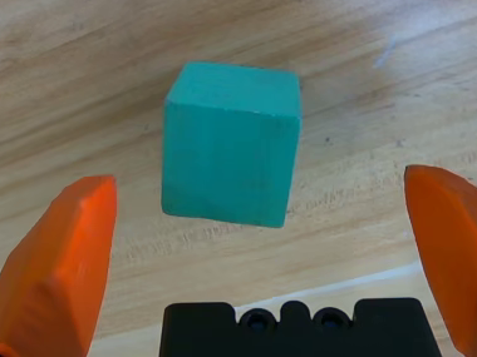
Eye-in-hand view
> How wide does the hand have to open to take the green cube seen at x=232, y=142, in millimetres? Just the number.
40
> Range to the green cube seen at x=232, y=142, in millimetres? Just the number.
148
